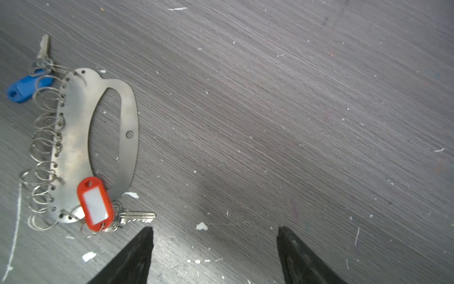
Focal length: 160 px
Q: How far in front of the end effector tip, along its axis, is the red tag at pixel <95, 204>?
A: 5.0 centimetres
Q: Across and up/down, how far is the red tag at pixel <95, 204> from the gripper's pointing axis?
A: left by 11.4 centimetres / down by 2.9 centimetres
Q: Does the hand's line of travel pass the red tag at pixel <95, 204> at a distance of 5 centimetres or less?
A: no
